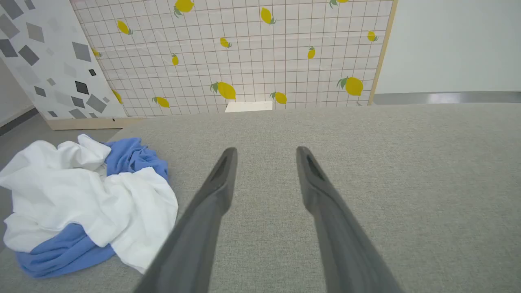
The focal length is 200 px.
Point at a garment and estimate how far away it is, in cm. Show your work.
Pixel: (131, 157)
Opposite edges: (108, 155), (164, 160)
Apparent span = √((164 − 108)² + (160 − 155)²) = 56 px
Actual span ≈ 8.5 cm
Distance from the camera = focal length × actual span ÷ apparent span = 200 × 8.5 ÷ 56 = 30.4 cm
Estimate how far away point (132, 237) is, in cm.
20.6
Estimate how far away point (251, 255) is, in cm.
20.1
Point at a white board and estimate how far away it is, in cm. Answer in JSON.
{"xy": [453, 53], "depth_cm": 95.7}
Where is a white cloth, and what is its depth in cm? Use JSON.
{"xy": [122, 204], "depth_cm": 22.1}
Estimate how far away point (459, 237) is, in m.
0.193
